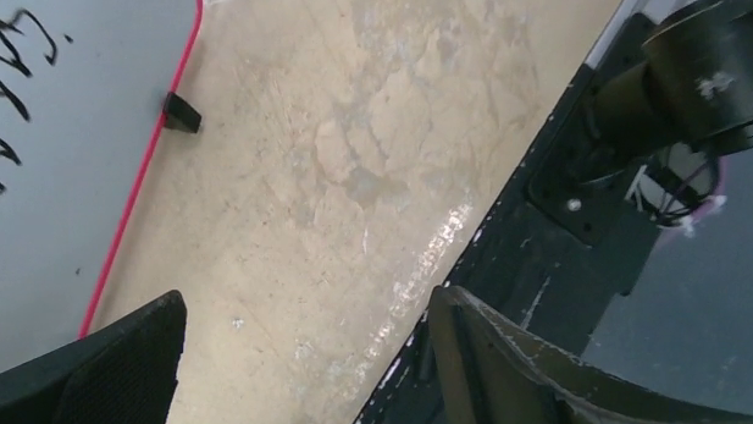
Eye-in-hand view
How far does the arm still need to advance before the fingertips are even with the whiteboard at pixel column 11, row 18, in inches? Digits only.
4.3

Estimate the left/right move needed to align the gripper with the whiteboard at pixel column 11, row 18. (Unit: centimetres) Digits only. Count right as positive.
-12.2

